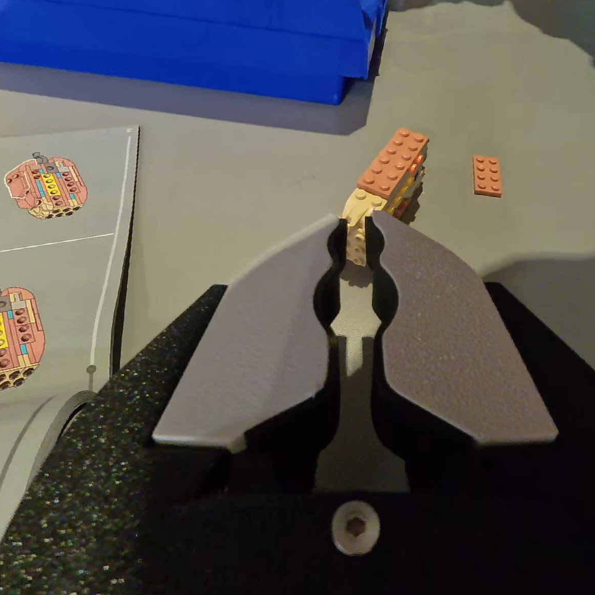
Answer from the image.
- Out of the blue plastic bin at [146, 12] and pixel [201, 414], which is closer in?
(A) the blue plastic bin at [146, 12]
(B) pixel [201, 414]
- B
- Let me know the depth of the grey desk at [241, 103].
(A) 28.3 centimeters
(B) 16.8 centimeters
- A
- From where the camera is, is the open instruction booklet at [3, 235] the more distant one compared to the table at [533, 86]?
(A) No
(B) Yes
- A
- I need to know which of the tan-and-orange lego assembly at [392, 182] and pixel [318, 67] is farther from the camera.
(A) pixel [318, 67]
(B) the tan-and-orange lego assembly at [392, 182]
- A
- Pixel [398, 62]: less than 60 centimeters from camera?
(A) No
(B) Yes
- B
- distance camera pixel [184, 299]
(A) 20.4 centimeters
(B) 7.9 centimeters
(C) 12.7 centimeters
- A
